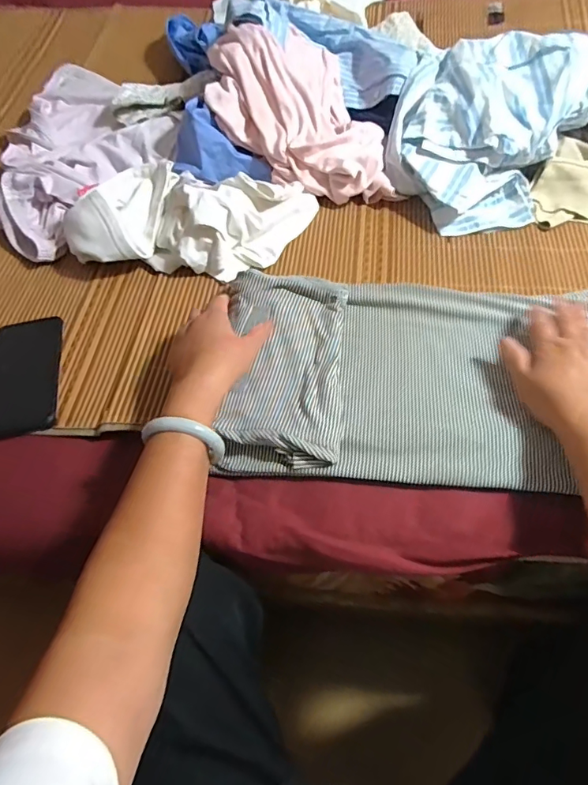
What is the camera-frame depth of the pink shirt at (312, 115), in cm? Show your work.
Opposite edges: (232, 25), (346, 203)
Physical size across the view ≈ 30.7 cm
Apparent size = √((346 − 232)² + (203 − 25)²) = 211 px
Focal length ≈ 490 px
Depth = focal length × physical size ÷ apparent size = 490 × 30.7 ÷ 211 = 71.3 cm
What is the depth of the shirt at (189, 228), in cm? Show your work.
Opposite edges: (74, 205), (297, 236)
Physical size across the view ≈ 30.2 cm
Apparent size = √((297 − 74)² + (236 − 205)²) = 225 px
Depth = focal length × physical size ÷ apparent size = 490 × 30.2 ÷ 225 = 65.8 cm
